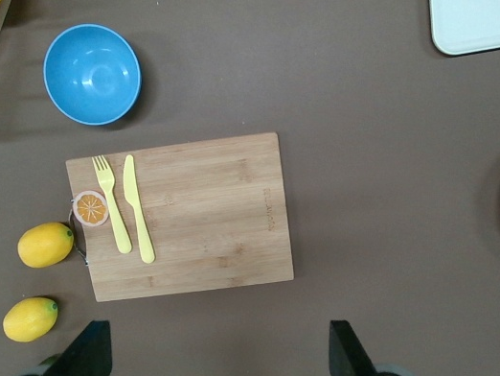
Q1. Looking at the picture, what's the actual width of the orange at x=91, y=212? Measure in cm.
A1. Around 5.5 centimetres across.

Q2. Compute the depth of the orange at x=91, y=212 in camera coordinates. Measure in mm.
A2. That's 579 millimetres.

